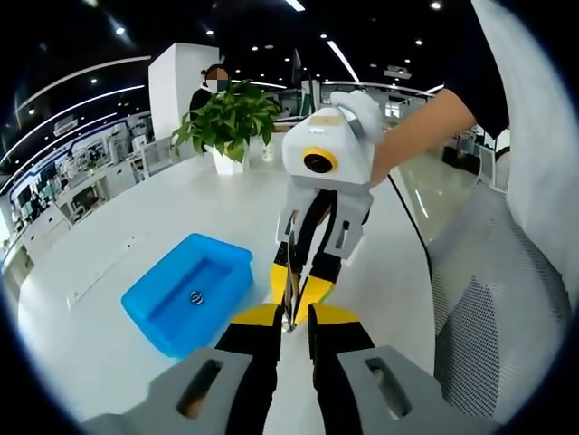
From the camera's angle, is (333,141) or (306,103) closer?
(333,141)

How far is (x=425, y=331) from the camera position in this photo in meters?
0.161

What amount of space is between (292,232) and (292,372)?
0.147 m

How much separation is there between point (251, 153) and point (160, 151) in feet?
6.102

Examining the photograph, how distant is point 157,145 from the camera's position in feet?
6.061

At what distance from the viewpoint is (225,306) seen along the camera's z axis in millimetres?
201

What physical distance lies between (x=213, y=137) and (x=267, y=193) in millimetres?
249

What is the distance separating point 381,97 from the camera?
4508mm

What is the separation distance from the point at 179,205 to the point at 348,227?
1.650 feet

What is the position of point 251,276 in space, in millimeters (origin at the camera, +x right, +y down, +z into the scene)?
(-57, 81, 250)

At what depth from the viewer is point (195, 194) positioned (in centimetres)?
54.4

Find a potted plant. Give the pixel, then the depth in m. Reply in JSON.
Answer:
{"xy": [231, 117], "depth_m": 0.478}

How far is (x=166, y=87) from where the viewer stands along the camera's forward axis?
6.804 feet

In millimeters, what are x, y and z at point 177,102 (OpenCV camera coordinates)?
(-1813, -1807, 2188)

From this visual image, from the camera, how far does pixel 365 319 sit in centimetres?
19.6

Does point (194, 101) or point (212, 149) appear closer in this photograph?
point (212, 149)

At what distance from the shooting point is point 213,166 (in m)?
0.815

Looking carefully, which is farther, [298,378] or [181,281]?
[181,281]
